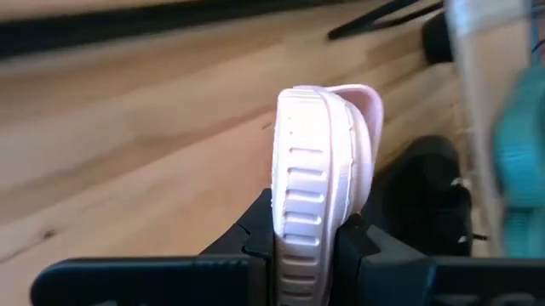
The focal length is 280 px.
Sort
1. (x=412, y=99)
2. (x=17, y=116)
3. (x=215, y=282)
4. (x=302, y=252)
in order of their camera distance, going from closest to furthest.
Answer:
(x=215, y=282)
(x=302, y=252)
(x=17, y=116)
(x=412, y=99)

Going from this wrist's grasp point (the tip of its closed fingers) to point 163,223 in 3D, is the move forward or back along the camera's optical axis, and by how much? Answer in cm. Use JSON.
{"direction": "forward", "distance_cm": 12.4}

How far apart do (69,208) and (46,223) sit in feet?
0.05

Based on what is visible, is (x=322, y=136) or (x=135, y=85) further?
(x=135, y=85)

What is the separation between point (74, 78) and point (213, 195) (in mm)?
143

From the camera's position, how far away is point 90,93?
205mm

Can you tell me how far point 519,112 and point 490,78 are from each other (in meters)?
0.05

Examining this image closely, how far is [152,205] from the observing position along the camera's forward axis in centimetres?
22.8

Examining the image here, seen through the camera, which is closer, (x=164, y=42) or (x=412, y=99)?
(x=164, y=42)

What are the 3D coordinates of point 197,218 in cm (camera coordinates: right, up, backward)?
(-7.0, -5.8, -25.0)

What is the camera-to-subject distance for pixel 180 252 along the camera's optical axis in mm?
241

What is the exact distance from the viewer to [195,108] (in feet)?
0.82

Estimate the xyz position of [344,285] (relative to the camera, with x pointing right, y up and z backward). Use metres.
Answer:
(0.018, -0.033, -0.069)

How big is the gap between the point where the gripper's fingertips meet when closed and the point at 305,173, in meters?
0.04

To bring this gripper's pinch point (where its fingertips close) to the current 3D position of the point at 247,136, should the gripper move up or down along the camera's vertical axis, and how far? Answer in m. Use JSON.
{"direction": "up", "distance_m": 0.039}

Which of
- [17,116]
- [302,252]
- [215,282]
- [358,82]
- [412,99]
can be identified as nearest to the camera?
[215,282]

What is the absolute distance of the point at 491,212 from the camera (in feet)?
0.94

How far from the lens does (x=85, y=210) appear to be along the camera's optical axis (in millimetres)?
202

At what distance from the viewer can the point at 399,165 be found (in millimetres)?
420

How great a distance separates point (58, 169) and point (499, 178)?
15.84 inches

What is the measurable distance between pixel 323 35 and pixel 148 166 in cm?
25.9

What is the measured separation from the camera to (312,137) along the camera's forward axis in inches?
2.95

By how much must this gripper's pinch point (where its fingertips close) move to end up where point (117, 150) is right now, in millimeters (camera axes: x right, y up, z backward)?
(-133, 23, -105)

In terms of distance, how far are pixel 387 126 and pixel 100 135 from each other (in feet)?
1.23

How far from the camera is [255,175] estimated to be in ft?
0.94

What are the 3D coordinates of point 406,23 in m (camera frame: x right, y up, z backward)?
(0.224, 0.225, -0.465)

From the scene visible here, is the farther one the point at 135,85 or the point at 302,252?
the point at 135,85
